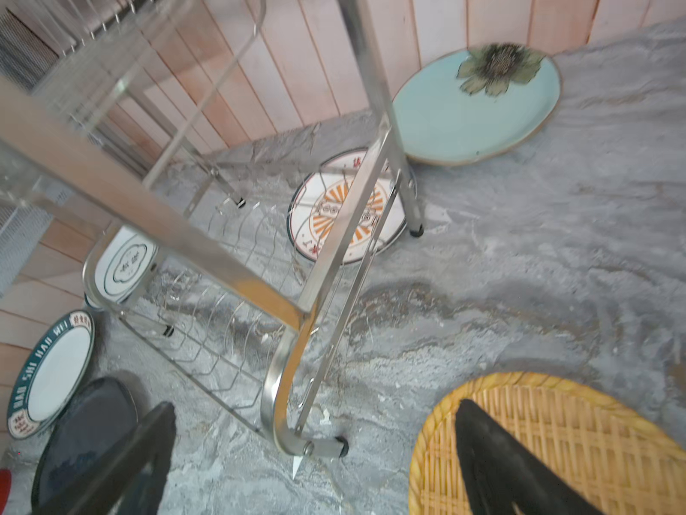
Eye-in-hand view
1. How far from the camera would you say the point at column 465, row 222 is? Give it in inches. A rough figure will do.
~13 in
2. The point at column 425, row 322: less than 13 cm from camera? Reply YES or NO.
NO
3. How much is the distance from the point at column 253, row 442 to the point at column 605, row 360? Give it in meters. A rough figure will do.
~0.32 m
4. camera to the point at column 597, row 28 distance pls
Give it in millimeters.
~395 mm
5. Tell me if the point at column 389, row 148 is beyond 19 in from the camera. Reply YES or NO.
NO
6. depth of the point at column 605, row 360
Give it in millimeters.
~247 mm
